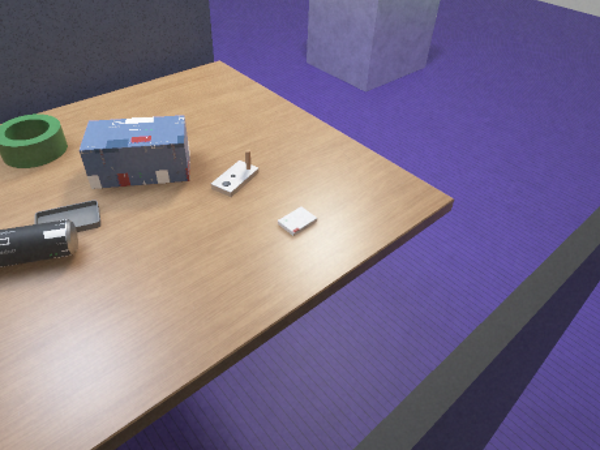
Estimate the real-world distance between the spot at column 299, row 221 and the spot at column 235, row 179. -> 153mm
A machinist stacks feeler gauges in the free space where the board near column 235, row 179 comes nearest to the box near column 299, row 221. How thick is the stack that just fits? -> 105mm
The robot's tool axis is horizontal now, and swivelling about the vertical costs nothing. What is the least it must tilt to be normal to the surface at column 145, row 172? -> 0°
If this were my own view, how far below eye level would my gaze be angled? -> 43°
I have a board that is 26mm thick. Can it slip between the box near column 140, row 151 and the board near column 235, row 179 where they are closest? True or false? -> True
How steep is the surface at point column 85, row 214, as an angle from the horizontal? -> 1°
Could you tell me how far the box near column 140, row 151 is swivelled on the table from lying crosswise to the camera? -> 11°
